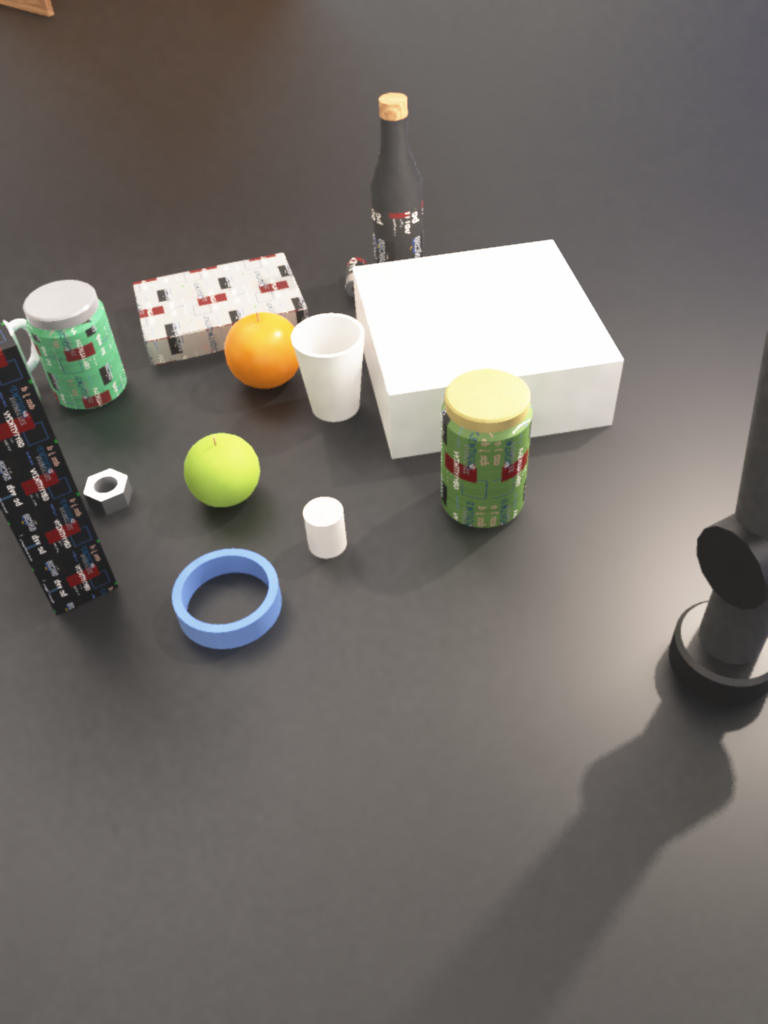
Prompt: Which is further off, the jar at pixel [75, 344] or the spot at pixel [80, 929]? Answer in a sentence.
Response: Between the jar at pixel [75, 344] and the spot at pixel [80, 929], the more distant from the lens is the jar at pixel [75, 344].

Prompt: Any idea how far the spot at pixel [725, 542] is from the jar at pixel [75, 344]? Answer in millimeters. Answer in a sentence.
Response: The direct distance between the spot at pixel [725, 542] and the jar at pixel [75, 344] works out to 660 mm.

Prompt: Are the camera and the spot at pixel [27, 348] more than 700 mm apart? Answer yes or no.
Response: Yes.

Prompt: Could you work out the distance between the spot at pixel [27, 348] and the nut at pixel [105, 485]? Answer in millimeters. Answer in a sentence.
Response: Measured point to point, the spot at pixel [27, 348] and the nut at pixel [105, 485] are 288 mm apart.

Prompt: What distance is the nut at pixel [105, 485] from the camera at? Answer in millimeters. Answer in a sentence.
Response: In this image, the depth of the nut at pixel [105, 485] is roughly 892 mm.

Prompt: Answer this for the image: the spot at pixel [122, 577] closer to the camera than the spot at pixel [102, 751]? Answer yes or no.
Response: No.

